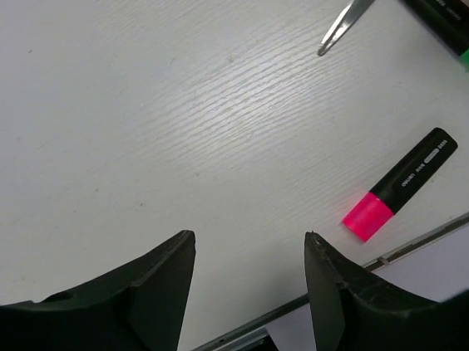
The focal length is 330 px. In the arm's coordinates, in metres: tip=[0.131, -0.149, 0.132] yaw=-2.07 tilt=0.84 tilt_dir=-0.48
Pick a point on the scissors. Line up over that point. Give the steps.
Scissors: pixel (337, 28)
Spot straight below the gripper: (258, 215)
Error right in the image ≈ 0.062 m
Error up in the image ≈ 0.149 m
Image right, in the arm's axes = (cos(yaw), sin(yaw)) = (cos(-2.07), sin(-2.07)) = (-0.479, -0.878)
Image up, in the arm's axes = (-sin(yaw), cos(yaw)) = (0.878, -0.479)
Move = error right · image right + error up · image up = 0.062 · (-0.479, -0.878) + 0.149 · (0.878, -0.479) = (0.101, -0.126) m
Goal = tip + move = (0.131, -0.149) + (0.101, -0.126) = (0.232, -0.275) m
Length of the move = √(0.101² + (-0.126)²) = 0.161 m
Lined up before moving (within 0.02 m)? 0.161 ≥ 0.02, so no
